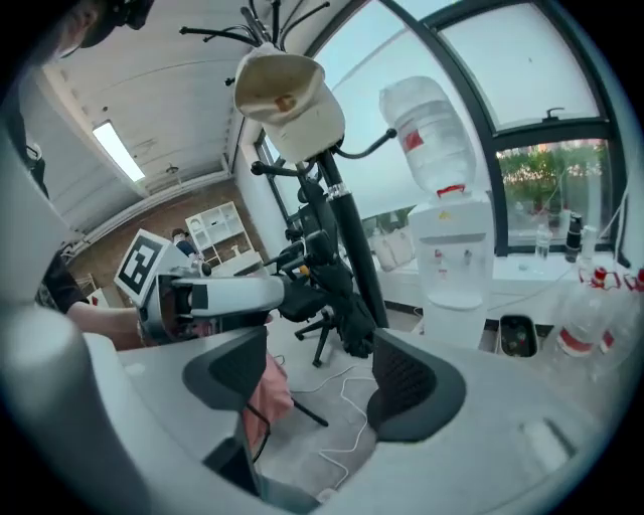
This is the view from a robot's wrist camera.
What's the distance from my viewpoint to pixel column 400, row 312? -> 1.13m from the camera.
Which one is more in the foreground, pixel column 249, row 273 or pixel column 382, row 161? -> Looks like pixel column 382, row 161.
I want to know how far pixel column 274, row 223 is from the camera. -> It's 2.57m away.
